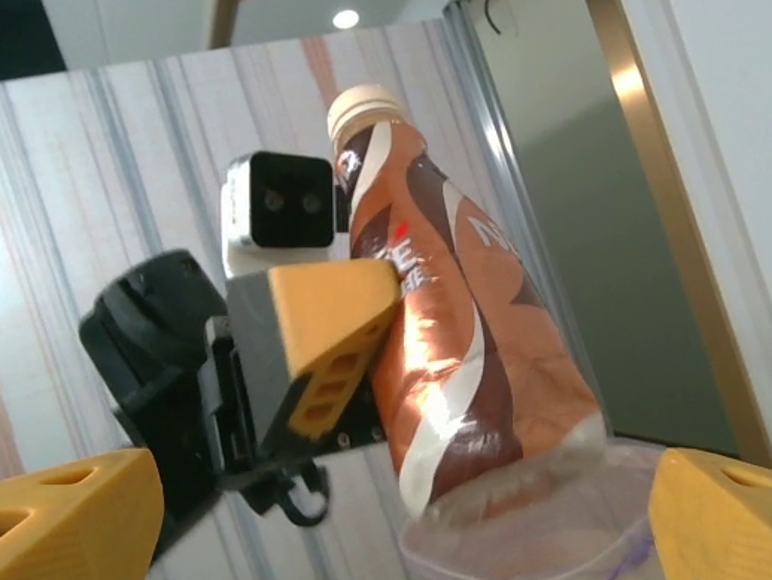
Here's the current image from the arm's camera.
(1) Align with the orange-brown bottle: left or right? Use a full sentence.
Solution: To line up with the orange-brown bottle, the gripper must shift right.
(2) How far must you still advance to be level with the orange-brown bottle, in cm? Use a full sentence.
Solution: The along-axis distance from the fingertips to the orange-brown bottle works out to 3.5 centimeters.
